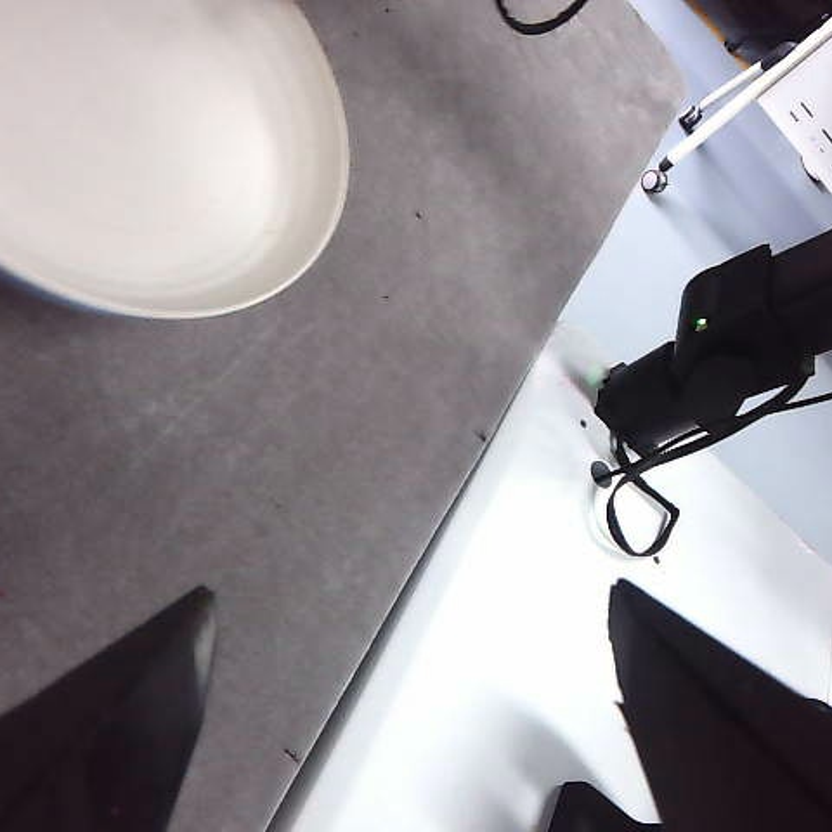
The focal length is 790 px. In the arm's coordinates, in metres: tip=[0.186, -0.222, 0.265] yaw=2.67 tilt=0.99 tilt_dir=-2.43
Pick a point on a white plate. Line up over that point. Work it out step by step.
White plate: at (137, 156)
Where the gripper would land: (103, 772)
Error right in the picture ≈ -0.044 m (measured parallel to the ground, though from here the point appears right of the landing spot)
Error up in the picture ≈ 0.285 m
Picture right, in the arm's axes = (cos(yaw), sin(yaw)) = (cos(2.67), sin(2.67)) = (-0.891, 0.454)
Picture up, in the arm's axes = (-sin(yaw), cos(yaw)) = (-0.454, -0.891)
Move = error right · picture right + error up · picture up = -0.044 · (-0.891, 0.454) + 0.285 · (-0.454, -0.891) = (-0.090, -0.274) m
New position = tip + move = (0.186, -0.222) + (-0.090, -0.274) = (0.096, -0.496) m
Length of the move = √((-0.090)² + (-0.274)²) = 0.288 m
Lined up already (within 0.02 m)? 0.288 ≥ 0.02, so no
